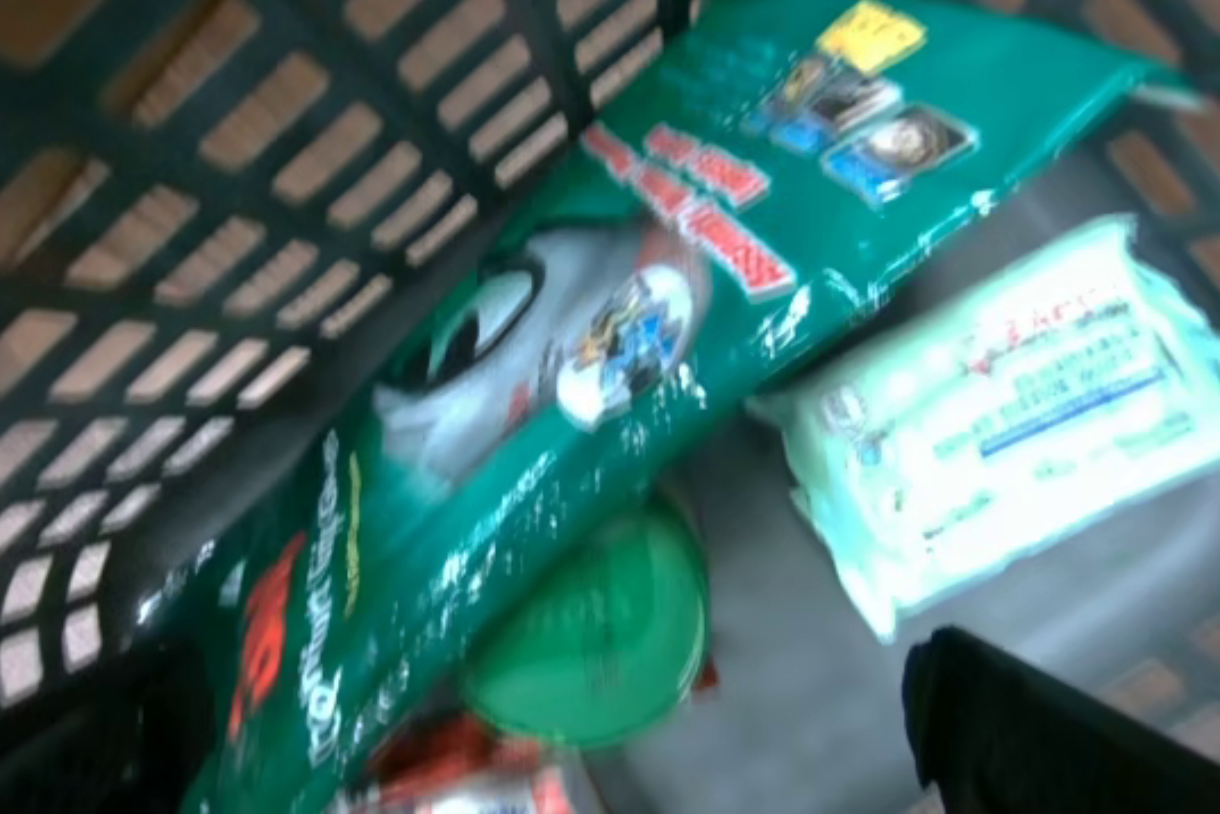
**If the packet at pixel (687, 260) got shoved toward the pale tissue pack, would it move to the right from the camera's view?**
yes

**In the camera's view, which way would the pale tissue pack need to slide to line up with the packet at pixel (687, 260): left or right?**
left

